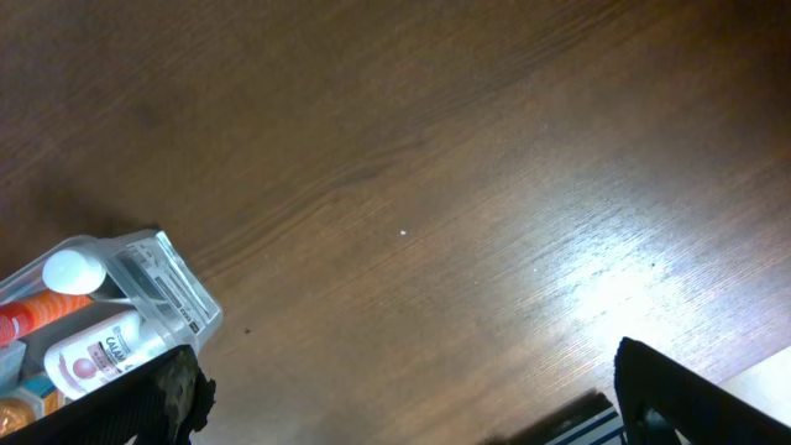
Query: which way to nudge the arm for the bottle near x=29, y=314, left or right
Reply in plain English.
Result: Left for the bottle near x=29, y=314.
Query: Distance from the jaw tips to the bottle near x=29, y=314 along the approach axis? No need to be exact. Reply in plain English.
Result: Roughly 17 cm ahead of the tips.
